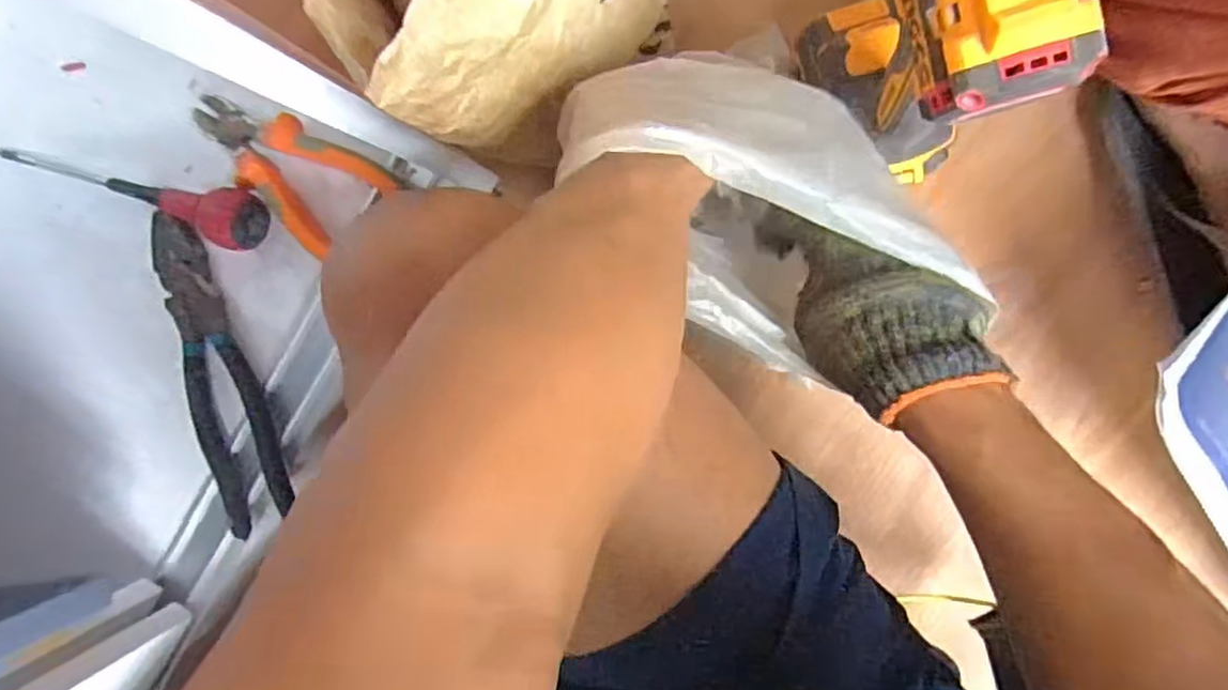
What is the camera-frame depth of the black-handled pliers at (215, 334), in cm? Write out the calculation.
Edge pixels: (150, 223), (251, 526)
Physical size parallel to the image plane ≈ 23.1 cm
Size in the image = √((251 - 150)² + (526 - 223)²) = 319 px
Focal length ≈ 680 px
Distance = focal length · physical size / size in the image = 680 · 23.1 / 319 = 49.2 cm
